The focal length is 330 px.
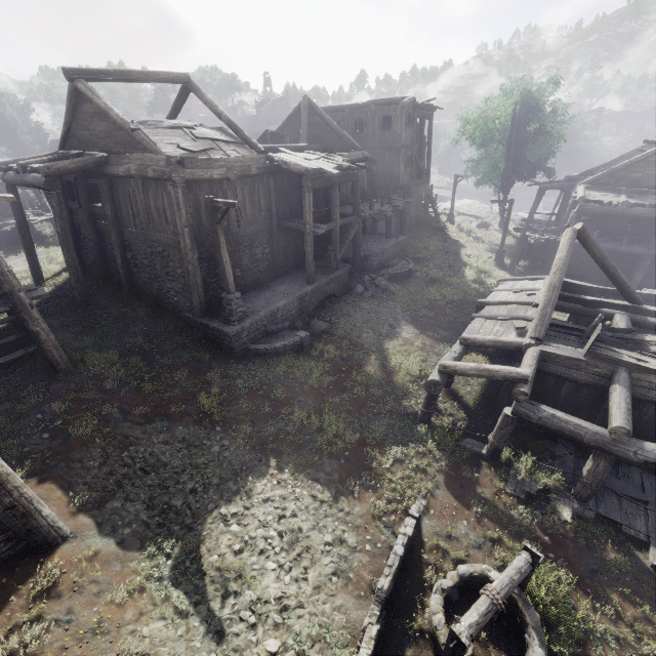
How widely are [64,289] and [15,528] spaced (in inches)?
530

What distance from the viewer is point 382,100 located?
23969 mm

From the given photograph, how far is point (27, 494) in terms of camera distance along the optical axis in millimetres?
5699

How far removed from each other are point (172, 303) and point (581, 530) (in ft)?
52.5

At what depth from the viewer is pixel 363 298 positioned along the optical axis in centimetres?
1850

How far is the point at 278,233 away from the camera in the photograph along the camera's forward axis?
666 inches

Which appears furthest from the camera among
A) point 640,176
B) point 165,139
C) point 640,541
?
point 640,176

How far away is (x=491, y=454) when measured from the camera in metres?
10.1

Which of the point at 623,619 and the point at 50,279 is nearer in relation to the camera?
the point at 623,619

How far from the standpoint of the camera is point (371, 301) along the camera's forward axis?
723 inches

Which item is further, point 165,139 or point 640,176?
point 640,176

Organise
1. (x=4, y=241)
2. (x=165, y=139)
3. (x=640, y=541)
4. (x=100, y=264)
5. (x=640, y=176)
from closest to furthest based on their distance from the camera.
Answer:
(x=640, y=541)
(x=165, y=139)
(x=100, y=264)
(x=640, y=176)
(x=4, y=241)

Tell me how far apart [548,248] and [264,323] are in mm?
25715

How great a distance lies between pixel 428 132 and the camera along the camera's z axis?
29094 mm

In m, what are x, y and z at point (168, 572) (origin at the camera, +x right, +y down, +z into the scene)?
(-3.34, 5.13, 6.88)

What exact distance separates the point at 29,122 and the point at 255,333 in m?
61.7

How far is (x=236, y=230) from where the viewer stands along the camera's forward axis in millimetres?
14562

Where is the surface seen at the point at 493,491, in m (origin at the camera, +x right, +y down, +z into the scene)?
(4.59, 4.54, 9.10)

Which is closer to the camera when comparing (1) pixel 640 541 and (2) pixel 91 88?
(1) pixel 640 541

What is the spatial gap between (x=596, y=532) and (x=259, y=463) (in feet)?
29.2

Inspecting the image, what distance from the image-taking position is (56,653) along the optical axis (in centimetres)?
488

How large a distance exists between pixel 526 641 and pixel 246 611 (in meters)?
5.38

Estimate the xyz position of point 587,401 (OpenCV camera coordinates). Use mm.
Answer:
(7996, 2255, 10094)
